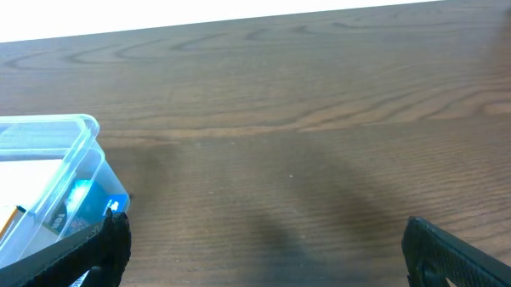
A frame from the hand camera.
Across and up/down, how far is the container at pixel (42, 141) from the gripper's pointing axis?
7.3 inches to the left, 1.0 inches down
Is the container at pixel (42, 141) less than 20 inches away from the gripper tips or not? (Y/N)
Y
